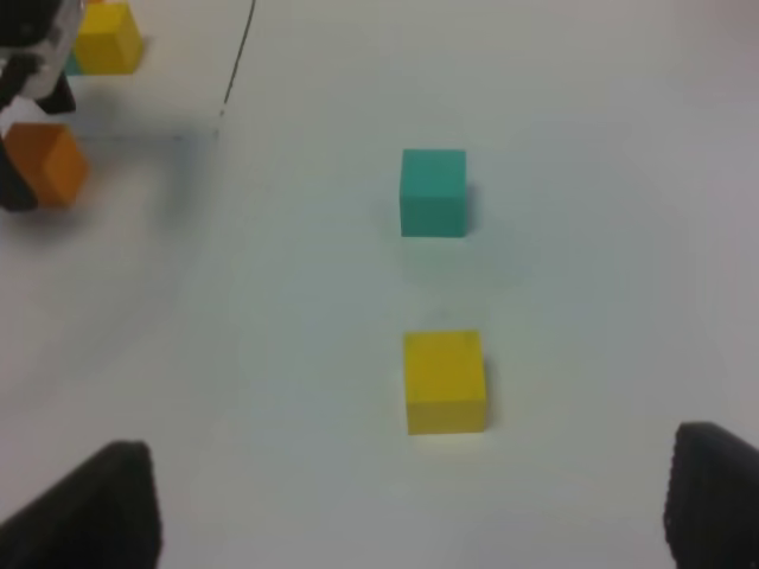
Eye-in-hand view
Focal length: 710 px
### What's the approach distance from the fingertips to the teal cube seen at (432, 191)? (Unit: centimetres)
Roughly 32.3 cm ahead of the tips.

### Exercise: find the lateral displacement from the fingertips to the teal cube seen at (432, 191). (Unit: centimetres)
About 3.0 cm right.

